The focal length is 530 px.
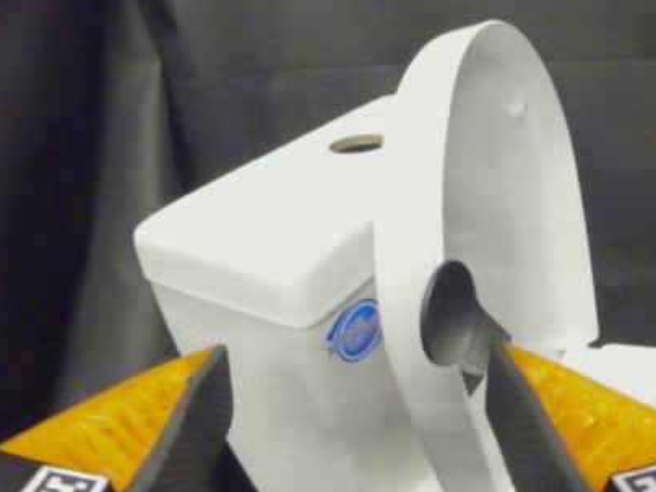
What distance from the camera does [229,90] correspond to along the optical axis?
26.72 inches

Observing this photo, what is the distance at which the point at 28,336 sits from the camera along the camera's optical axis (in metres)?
0.476

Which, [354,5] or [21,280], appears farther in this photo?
[354,5]

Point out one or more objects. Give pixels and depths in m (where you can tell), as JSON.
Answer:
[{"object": "lid", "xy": [497, 195]}, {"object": "white cistern", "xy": [278, 228], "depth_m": 0.277}]

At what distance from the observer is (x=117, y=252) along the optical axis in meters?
0.580

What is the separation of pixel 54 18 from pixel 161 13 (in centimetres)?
19.3

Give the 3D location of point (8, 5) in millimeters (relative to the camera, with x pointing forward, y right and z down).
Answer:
(391, -314, -241)

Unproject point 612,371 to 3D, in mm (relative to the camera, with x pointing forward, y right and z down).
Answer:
(488, 288, 163)

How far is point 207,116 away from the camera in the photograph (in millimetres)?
693

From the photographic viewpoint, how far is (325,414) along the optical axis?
292 millimetres

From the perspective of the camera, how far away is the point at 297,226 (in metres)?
0.276

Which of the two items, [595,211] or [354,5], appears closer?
[354,5]

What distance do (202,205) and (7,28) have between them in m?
0.312

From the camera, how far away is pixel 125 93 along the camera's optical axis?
59.6cm

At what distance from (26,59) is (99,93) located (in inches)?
5.11

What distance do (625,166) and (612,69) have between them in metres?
0.153

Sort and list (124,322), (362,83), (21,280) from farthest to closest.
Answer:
1. (362,83)
2. (124,322)
3. (21,280)

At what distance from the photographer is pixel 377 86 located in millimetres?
647
